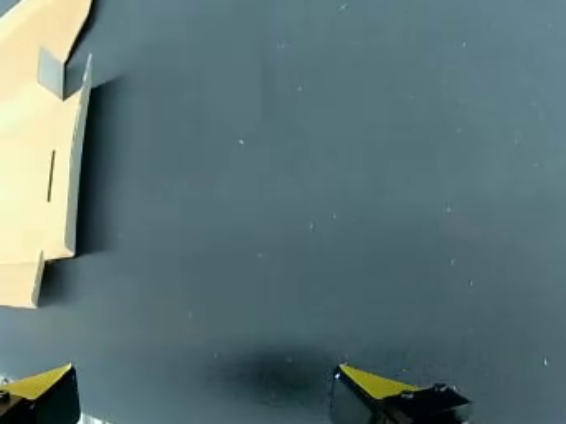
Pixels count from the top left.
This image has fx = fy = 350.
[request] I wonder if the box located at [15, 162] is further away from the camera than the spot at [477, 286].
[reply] Yep
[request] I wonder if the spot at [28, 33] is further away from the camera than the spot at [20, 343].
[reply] Yep
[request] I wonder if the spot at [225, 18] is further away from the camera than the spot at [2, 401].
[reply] Yep
